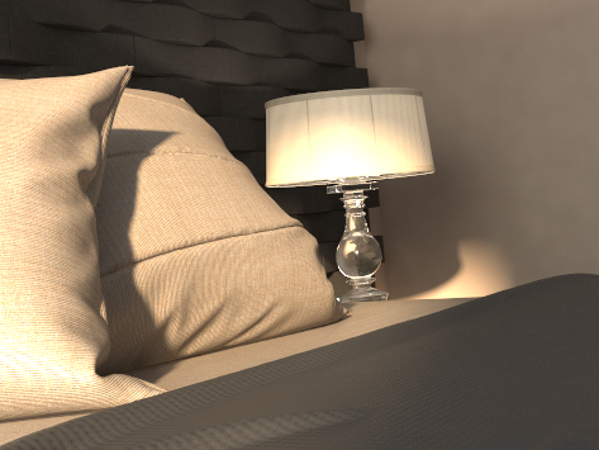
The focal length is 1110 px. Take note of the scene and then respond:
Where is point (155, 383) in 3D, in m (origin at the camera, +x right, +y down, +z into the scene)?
(-0.15, 0.17, 1.31)

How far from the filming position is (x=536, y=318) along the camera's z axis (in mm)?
1330

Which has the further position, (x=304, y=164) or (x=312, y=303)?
(x=304, y=164)

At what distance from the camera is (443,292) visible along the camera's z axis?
4058 millimetres

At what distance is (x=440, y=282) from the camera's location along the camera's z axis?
4065 millimetres

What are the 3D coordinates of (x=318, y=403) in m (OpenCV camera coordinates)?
(0.02, 0.14, 0.93)

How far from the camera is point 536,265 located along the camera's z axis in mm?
3847

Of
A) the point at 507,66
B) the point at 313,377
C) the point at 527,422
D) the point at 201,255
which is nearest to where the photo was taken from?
the point at 527,422

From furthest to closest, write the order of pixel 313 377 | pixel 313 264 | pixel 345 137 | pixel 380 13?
pixel 380 13
pixel 345 137
pixel 313 264
pixel 313 377

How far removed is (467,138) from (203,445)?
326 cm

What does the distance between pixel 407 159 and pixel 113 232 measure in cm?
161

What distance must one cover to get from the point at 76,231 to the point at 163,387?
192 millimetres

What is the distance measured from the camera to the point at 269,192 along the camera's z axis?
352 centimetres

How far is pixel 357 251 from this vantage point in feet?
10.0

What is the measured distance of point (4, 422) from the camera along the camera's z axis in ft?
3.80

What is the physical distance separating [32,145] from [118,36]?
5.80 feet

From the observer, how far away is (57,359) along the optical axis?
1.12m

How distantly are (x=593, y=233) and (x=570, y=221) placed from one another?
0.09m

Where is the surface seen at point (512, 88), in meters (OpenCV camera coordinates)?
(0.74, -0.48, 3.86)

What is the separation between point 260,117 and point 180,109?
173 centimetres

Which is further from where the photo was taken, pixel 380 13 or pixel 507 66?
pixel 380 13

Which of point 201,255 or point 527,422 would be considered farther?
point 201,255

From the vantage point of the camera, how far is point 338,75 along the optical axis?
3896 mm
